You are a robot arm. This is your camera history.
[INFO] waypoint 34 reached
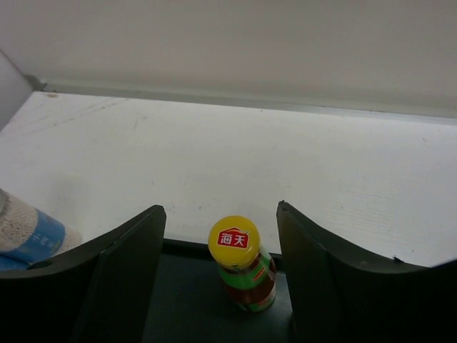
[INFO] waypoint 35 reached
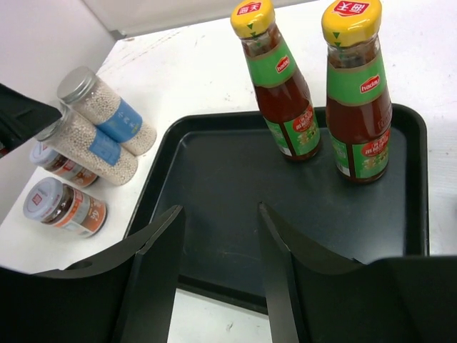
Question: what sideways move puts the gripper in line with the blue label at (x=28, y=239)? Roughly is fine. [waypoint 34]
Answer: I'd say 22 cm to the left.

